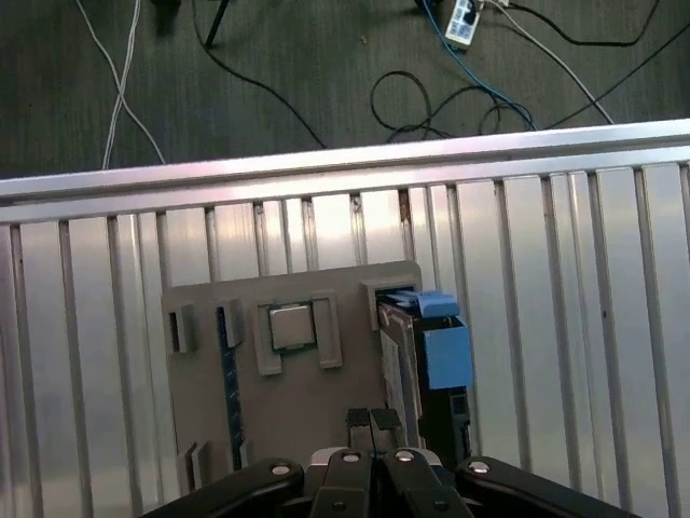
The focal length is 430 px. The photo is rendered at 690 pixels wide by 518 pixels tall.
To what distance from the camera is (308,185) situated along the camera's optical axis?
35.2 cm

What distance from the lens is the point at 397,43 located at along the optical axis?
3.943ft

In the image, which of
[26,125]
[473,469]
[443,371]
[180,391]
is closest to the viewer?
[473,469]

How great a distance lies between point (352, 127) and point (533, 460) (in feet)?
3.327

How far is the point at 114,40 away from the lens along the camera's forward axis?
1194mm

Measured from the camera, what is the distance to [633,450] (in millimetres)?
351

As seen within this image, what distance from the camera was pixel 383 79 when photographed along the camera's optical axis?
1201 mm

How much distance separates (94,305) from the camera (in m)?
0.347

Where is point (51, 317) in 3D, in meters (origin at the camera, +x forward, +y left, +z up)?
(0.346, 0.238, -0.044)

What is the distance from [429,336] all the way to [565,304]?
0.220 meters

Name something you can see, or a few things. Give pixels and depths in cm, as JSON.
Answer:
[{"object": "small square silver chip", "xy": [291, 326], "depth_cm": 33.1}]

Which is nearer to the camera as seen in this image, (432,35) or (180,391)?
(180,391)

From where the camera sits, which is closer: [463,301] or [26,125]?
[463,301]

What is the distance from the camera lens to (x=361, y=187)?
352 millimetres

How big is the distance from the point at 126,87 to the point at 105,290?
3.517 ft

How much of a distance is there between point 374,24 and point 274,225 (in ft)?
3.539

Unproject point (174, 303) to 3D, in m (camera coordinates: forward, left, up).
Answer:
(0.330, 0.130, -0.031)

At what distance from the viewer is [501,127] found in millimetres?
1204
